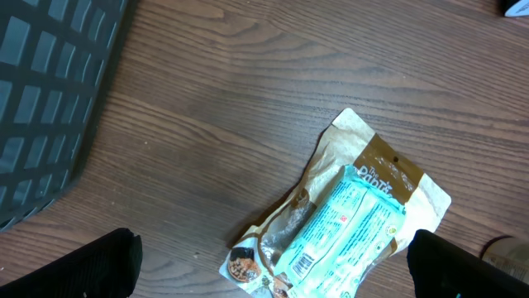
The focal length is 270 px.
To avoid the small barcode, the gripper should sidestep left.
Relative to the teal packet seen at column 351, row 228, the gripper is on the left.
